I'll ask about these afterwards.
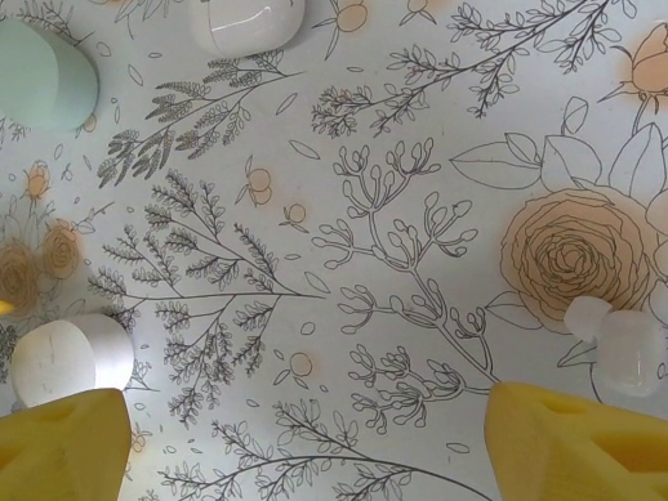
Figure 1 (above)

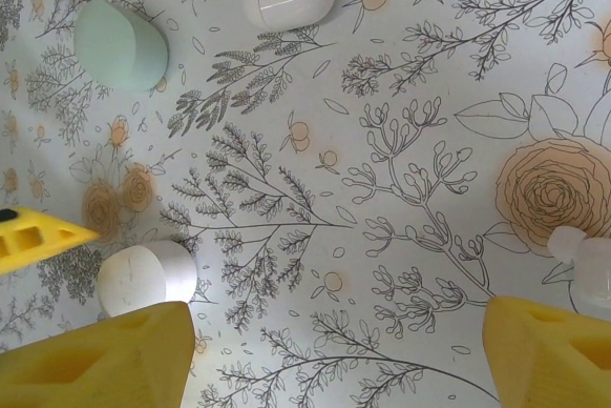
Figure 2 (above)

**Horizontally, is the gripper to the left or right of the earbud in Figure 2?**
left

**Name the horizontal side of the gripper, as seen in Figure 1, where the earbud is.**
right

